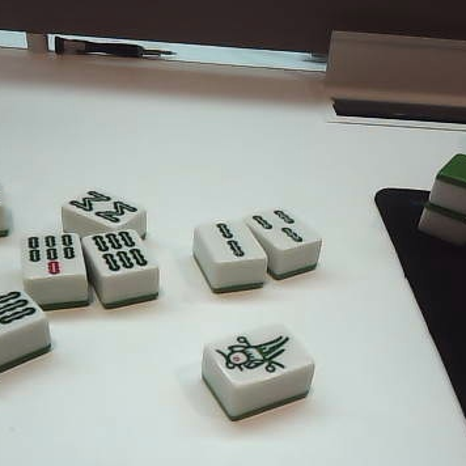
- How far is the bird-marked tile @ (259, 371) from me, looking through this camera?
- About 263 mm.
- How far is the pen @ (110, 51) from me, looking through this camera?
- About 689 mm.
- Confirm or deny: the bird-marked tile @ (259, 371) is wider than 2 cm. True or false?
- true
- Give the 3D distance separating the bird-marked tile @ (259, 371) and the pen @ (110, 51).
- The distance is about 555 mm.
